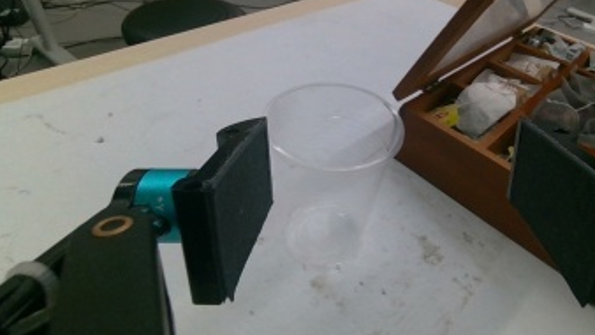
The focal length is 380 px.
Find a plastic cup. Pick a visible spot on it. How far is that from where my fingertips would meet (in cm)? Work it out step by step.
Where the fingertips would meet: at (390, 164), depth ~ 11.4 cm
Plastic cup: at (335, 126), depth ~ 22.6 cm
Forward = object depth - fingertip depth = 22.6 - 11.4 = 11.2 cm
Right of the fingertips ~ -2.3 cm
Down from the fingertips ~ -1.5 cm
Straight-line distance = sqrt(forward**2 + right**2 + down**2) = sqrt(11.2**2 + (-2.3)**2 + (-1.5)**2) = 11.5 cm
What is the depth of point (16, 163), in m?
0.269
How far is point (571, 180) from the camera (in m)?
0.083
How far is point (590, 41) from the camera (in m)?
2.297
